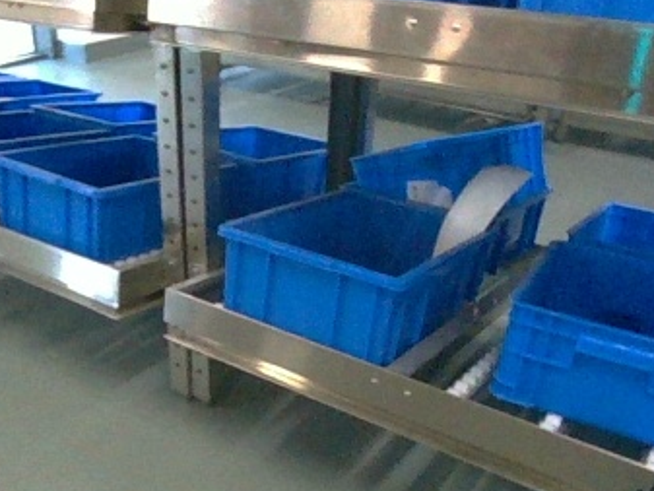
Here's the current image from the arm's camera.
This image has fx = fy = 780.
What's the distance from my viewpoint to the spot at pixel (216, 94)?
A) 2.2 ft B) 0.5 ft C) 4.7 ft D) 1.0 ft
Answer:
C)
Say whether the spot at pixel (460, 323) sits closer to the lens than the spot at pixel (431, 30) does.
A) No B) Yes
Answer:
A)
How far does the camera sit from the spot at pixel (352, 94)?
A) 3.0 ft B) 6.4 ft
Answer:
B)
